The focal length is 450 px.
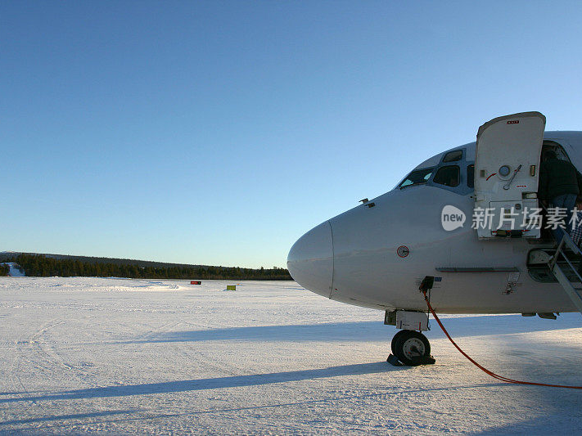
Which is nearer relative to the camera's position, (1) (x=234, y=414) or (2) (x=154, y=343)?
(1) (x=234, y=414)

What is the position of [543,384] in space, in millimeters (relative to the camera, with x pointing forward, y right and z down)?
(6516, 3725, 2448)

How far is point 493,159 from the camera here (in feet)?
22.6

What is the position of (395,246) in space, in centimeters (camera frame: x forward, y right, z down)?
(730, 172, 47)

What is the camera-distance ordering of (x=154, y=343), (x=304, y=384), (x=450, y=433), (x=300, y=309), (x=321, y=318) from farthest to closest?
(x=300, y=309) > (x=321, y=318) > (x=154, y=343) > (x=304, y=384) > (x=450, y=433)

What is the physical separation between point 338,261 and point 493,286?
2559 mm

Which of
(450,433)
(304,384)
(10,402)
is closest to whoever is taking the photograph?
(450,433)

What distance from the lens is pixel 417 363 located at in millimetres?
7883

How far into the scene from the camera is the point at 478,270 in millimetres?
7098

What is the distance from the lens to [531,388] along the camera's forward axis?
6.14 meters

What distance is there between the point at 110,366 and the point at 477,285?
20.5 feet

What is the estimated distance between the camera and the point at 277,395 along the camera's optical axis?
563 centimetres

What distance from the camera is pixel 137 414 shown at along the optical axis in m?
4.75

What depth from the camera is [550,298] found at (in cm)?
731

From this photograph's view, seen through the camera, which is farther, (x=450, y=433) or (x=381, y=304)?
(x=381, y=304)

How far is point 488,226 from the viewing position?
271 inches

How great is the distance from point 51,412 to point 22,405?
55 cm

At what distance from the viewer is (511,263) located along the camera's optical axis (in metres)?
7.09

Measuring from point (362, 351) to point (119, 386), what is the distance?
5.21 meters

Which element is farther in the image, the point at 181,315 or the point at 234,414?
the point at 181,315

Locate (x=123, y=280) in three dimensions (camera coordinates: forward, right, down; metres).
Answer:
(56.06, -21.04, 7.92)

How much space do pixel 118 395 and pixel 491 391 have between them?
487 cm

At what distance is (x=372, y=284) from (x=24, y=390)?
5.15 meters
